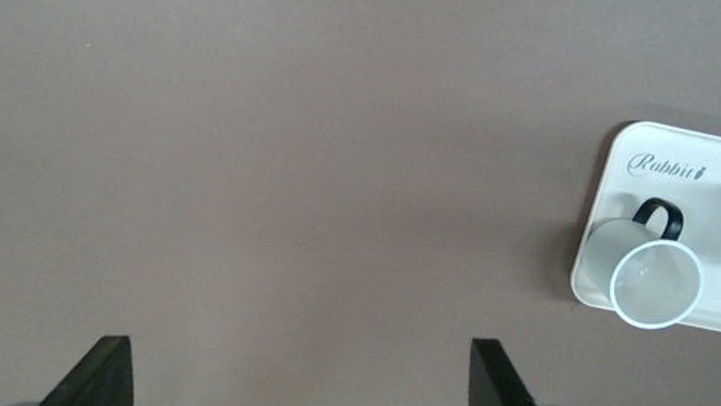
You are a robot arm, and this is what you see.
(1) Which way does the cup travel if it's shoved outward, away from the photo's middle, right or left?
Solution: Right
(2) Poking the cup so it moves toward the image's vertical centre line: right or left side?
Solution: Right
